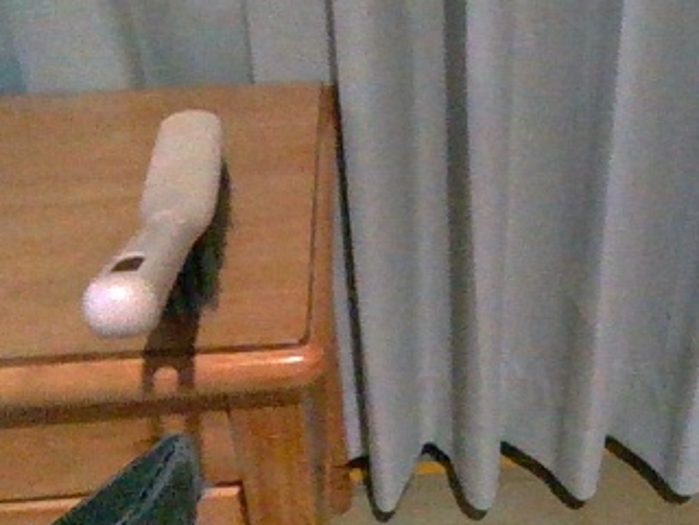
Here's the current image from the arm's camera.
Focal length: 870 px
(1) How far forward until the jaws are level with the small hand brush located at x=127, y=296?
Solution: The axial distance from the jaws to the small hand brush located at x=127, y=296 is 0.200 m.
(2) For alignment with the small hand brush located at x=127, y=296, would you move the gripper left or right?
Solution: With the gripper as reference, the small hand brush located at x=127, y=296 sits to the left.
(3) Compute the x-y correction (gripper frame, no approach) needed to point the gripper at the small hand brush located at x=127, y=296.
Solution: The sideways and vertical offset from the gripper's axis to the small hand brush located at x=127, y=296 is 0.138 m to the left and 0.101 m down.
